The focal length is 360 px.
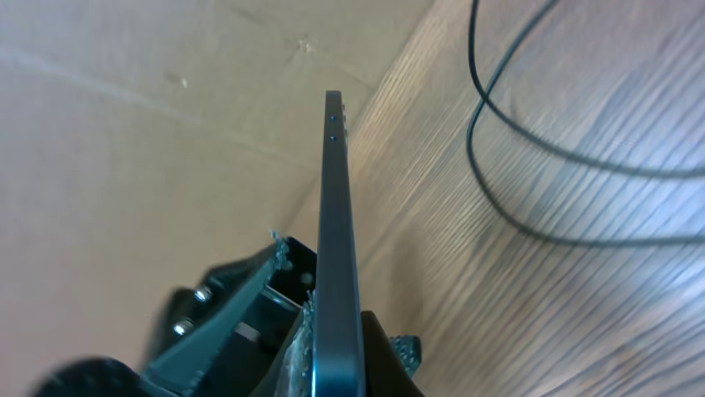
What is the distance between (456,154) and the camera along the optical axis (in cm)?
37.4

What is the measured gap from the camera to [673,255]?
0.235 m

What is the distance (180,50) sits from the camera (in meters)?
0.365

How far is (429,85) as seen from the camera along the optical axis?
1.380 ft

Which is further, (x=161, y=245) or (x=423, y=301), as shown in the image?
(x=161, y=245)

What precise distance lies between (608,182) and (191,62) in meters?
0.402

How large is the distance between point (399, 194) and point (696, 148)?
0.254 meters

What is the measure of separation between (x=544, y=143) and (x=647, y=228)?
0.100 m

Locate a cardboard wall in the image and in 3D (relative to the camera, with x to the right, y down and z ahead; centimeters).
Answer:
[143, 122], at (-22.7, -8.2, 39.2)

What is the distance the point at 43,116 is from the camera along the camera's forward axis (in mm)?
350

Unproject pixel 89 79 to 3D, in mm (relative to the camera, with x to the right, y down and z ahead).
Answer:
(-255, -115, 348)

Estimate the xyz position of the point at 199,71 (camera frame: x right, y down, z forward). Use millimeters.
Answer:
(-162, -136, 385)

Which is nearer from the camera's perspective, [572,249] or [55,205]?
[572,249]

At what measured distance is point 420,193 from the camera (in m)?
0.399

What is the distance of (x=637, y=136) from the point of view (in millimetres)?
262

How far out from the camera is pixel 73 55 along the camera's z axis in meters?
0.331

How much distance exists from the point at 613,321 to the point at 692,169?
0.116 metres

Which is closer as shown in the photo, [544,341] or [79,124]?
[544,341]
